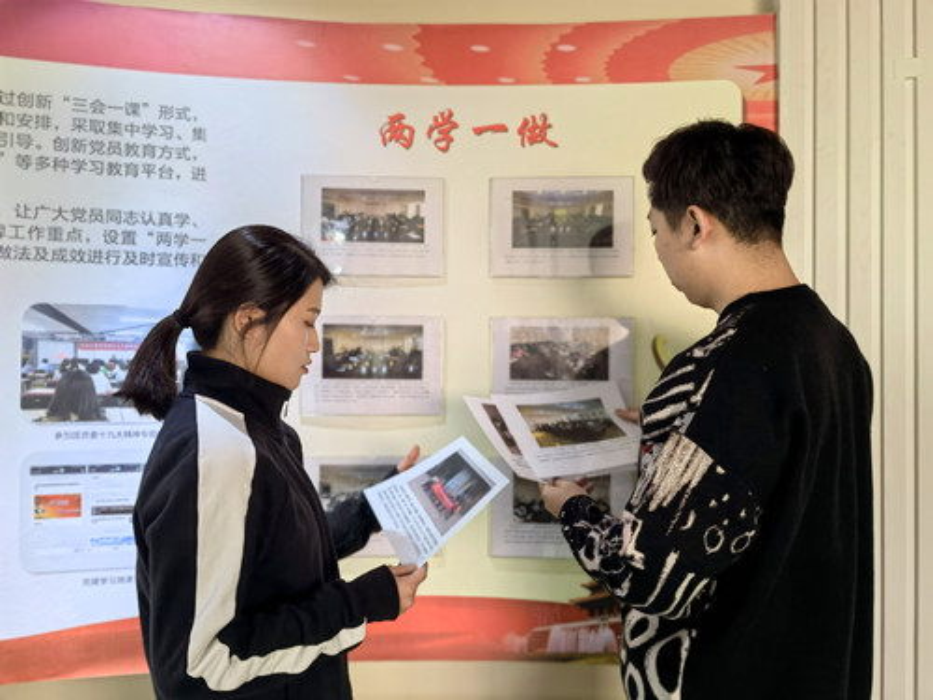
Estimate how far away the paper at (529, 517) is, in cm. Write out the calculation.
Opposite edges: (490, 505), (624, 505)
Real span: about 28.2 cm
Span in pixels = 624 - 490 = 134 px
Focal length: about 730 px
Distance from the camera = focal length * real span / span in pixels = 730 * 28.2 / 134 = 153.6 cm
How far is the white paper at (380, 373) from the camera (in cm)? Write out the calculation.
Opposite edges: (303, 382), (443, 381)
Real span: about 29.8 cm
Span in pixels = sqrt((443 - 303)^2 + (382 - 381)^2) = 140 px
Distance from the camera = focal length * real span / span in pixels = 730 * 29.8 / 140 = 155.4 cm
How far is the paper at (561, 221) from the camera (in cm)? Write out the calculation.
Opposite edges: (489, 226), (634, 226)
Real span: about 30.4 cm
Span in pixels = 634 - 489 = 145 px
Distance from the camera = focal length * real span / span in pixels = 730 * 30.4 / 145 = 153.0 cm
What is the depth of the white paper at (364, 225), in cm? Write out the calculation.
Opposite edges: (301, 225), (443, 225)
Real span: about 30.1 cm
Span in pixels = 443 - 301 = 142 px
Distance from the camera = focal length * real span / span in pixels = 730 * 30.1 / 142 = 154.7 cm
